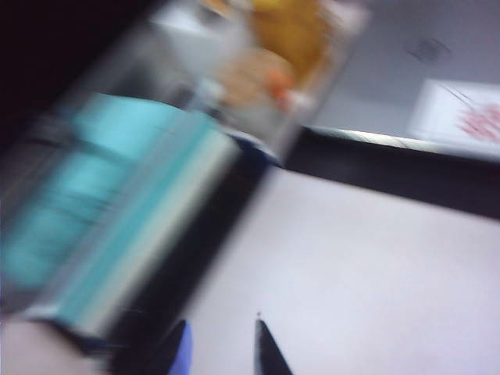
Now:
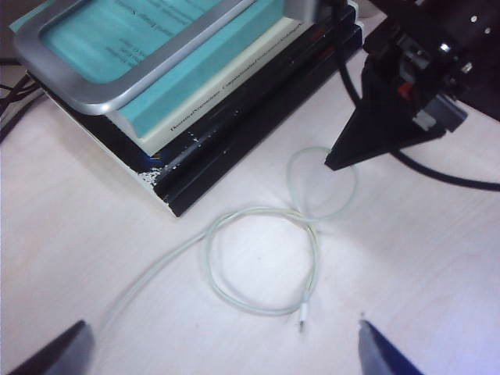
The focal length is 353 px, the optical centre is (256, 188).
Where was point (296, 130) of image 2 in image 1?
[235, 264]
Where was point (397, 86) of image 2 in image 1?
moved
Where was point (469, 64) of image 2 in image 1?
moved
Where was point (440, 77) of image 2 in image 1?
moved
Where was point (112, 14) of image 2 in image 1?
[47, 220]
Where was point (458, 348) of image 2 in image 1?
out of view
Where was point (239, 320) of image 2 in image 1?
out of view
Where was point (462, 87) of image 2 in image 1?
moved
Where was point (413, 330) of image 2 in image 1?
out of view
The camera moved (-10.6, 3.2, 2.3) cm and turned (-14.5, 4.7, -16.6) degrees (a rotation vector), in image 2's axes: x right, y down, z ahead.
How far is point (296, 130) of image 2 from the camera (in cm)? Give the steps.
Same point in image 1: (235, 264)
Lens distortion: small
Corrected for the turn = (235, 264) rotated by (14.5, -4.7, 16.6) degrees = (199, 162)
Parallax in x = 199 - 296 = -97 px
Pixels from centre = 199 - 256 = -57 px
Depth = (focal length * move right - pixels from centre * move ahead) / parallax = (353 * (-10.6) - (-57) * 2.3) / (-97) = (-3741.8 - (-131.1)) / (-97) = -3610.7 / (-97) = 37.2 cm
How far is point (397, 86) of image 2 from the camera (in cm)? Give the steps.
Same point in image 1: it moved, so can't triangulate
Depth by eye ≈ 20.9 cm
